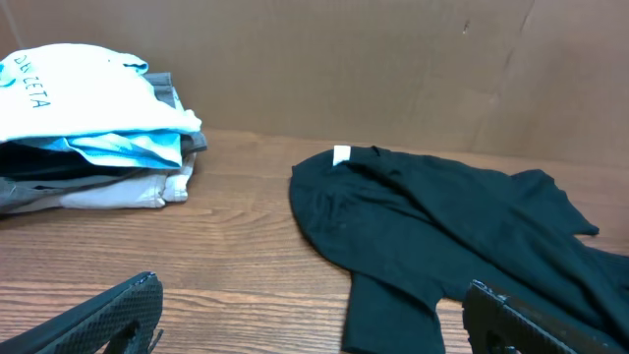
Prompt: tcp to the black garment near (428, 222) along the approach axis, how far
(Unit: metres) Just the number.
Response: 0.280

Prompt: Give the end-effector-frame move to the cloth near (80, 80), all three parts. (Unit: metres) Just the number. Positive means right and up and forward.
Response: [-0.261, +0.016, +0.289]

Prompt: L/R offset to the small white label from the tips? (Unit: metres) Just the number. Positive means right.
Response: +0.041

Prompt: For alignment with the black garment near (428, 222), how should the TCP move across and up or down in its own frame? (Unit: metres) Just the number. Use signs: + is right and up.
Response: [+0.148, -0.165]

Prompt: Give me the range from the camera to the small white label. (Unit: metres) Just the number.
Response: 0.531

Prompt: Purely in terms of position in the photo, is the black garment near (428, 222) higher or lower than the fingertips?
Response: higher

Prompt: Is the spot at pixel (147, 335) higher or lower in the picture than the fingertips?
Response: lower

